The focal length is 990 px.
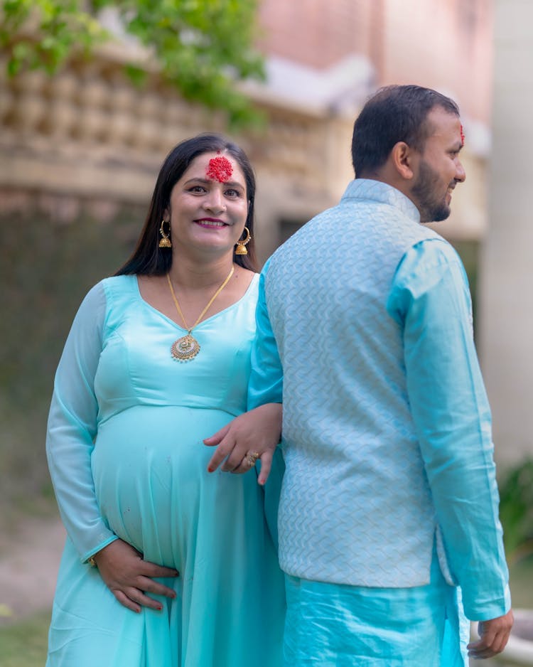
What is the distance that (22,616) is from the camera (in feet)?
15.6

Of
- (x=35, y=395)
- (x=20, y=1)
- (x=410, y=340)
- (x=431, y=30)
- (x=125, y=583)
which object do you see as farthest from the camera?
(x=431, y=30)

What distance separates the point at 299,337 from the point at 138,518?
2.23 feet

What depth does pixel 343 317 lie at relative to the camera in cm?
204

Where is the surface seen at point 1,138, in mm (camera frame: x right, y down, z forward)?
(-1552, -1140, 5766)

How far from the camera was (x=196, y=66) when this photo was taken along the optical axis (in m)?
6.16

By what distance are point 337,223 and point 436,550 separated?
724 millimetres

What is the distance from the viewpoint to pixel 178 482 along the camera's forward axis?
2457 mm

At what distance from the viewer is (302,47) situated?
822cm

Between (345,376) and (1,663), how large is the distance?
2.85 m

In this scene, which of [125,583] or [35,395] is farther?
[35,395]

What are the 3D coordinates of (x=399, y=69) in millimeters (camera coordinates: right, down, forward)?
(1306, -2602, 9719)

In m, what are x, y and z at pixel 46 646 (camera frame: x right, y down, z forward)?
(-0.98, 1.39, 4.38)

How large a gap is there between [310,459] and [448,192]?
0.65m

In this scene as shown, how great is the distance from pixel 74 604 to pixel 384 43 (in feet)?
25.9

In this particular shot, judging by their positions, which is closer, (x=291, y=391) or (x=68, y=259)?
(x=291, y=391)

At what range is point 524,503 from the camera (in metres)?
5.91

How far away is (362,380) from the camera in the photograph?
2.02m

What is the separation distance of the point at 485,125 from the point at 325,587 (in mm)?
9841

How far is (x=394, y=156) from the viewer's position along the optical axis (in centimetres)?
211

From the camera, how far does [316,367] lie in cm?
210

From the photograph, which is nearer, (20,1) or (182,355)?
(182,355)

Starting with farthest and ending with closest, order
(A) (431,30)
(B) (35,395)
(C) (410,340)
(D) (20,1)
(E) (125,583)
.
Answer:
1. (A) (431,30)
2. (B) (35,395)
3. (D) (20,1)
4. (E) (125,583)
5. (C) (410,340)
